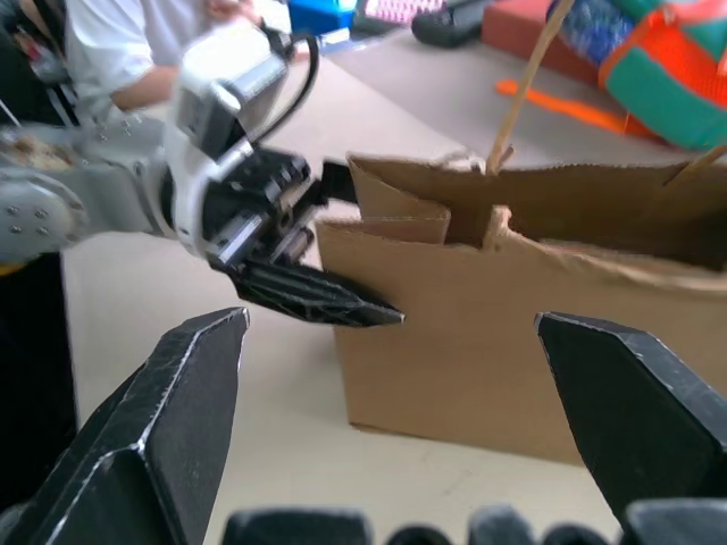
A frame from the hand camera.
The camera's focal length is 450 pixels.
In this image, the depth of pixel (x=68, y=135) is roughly 24.3 centimetres.
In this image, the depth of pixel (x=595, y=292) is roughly 14.9 centimetres.
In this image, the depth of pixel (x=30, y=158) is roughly 23.1 centimetres.
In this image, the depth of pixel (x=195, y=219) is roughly 21.0 centimetres.
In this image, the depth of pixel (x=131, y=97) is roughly 78.5 centimetres.
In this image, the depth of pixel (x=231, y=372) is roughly 9.1 centimetres.
